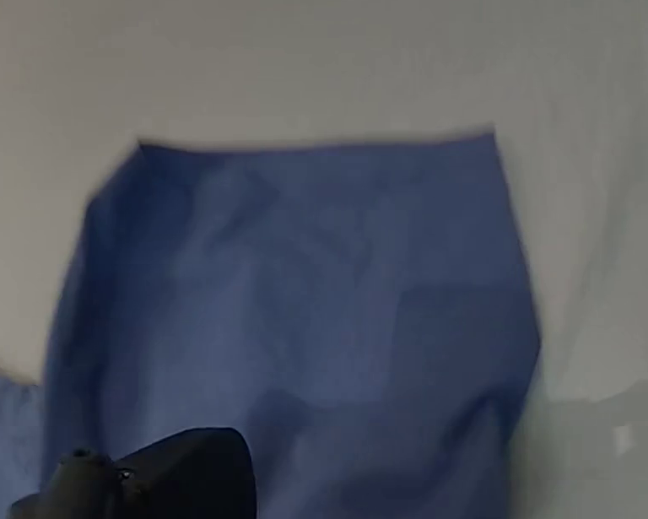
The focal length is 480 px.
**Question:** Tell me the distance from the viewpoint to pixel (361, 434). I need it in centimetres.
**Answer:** Roughly 15.6 centimetres

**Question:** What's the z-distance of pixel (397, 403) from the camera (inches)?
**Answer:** Roughly 5.4 inches

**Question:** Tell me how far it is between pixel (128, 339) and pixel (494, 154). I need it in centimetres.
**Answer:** Roughly 15.7 centimetres

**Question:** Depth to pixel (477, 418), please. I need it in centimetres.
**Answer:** Roughly 12.9 centimetres

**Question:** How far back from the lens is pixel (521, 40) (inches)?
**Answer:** Roughly 8.2 inches

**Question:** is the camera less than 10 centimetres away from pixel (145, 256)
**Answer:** No

